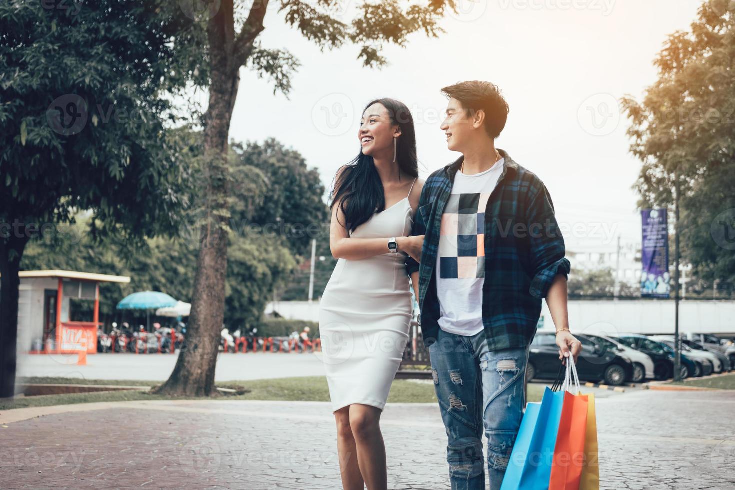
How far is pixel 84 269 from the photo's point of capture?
3378 cm

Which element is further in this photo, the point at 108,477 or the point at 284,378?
the point at 284,378

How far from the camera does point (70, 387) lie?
14.1 meters

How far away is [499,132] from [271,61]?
11373 millimetres

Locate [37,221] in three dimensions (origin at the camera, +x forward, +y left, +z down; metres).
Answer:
(11.59, 4.88, -0.35)

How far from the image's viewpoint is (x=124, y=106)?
10.8 meters

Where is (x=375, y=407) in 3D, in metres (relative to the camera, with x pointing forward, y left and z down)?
(3.31, -0.03, 0.68)

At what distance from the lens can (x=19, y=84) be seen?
9906mm

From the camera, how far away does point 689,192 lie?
23500 millimetres

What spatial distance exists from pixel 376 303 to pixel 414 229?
37 cm

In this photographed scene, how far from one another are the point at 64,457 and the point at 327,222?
4492cm

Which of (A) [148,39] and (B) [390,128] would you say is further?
(A) [148,39]

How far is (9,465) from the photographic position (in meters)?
5.74

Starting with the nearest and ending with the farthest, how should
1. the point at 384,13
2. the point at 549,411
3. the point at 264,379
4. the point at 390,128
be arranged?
the point at 549,411 < the point at 390,128 < the point at 384,13 < the point at 264,379

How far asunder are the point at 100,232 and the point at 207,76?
3.19 meters

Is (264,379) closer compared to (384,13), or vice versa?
(384,13)

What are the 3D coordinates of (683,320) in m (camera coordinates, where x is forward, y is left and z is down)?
(47.16, -19.00, 4.53)

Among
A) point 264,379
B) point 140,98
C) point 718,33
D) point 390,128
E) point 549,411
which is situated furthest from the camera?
point 718,33

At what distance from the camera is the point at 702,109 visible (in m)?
19.7

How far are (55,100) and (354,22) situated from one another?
567 centimetres

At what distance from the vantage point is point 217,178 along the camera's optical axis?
12.9 metres

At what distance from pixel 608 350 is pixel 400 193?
18.3 m

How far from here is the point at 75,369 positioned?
20.6 meters
